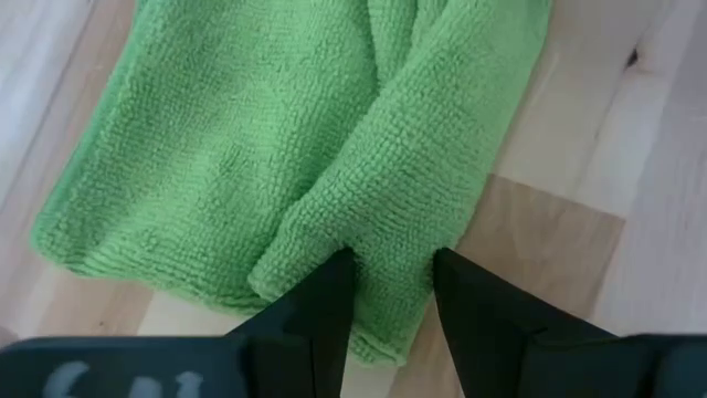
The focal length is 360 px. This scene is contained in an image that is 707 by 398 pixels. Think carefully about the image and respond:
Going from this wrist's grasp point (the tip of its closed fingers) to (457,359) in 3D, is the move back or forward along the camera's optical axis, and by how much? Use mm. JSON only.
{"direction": "back", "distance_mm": 24}

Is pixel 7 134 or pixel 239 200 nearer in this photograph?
pixel 239 200

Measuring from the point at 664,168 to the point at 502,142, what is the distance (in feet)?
0.140

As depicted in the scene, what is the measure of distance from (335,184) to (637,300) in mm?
86

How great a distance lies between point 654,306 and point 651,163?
0.038 metres

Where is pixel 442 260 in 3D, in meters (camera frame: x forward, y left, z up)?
(0.097, -0.023, -0.016)

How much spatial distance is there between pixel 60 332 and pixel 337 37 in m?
0.139

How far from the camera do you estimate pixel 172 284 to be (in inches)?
4.19

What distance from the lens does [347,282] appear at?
8.8 centimetres

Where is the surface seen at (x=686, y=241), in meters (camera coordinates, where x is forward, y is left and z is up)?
(0.093, -0.087, -0.010)

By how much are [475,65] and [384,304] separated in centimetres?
7.2

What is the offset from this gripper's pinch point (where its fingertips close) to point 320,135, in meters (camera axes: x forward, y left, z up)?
(0.004, 0.021, 0.040)

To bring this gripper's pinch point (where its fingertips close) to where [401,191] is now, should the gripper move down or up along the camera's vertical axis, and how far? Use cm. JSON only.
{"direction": "up", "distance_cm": 2.2}

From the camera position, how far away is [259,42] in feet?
0.402

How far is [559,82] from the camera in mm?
103

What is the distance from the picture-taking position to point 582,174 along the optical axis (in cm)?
9.9

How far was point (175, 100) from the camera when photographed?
12.2 cm

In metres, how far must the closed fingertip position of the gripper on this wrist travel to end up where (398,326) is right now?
0.018

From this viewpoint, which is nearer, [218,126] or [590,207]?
[590,207]

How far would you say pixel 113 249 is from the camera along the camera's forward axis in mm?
110

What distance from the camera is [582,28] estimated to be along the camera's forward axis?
0.338ft

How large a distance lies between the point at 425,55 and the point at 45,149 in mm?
141

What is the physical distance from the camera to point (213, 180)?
11.5 centimetres

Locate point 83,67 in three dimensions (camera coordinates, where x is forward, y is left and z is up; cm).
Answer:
(13.2, 10.2, 5.1)
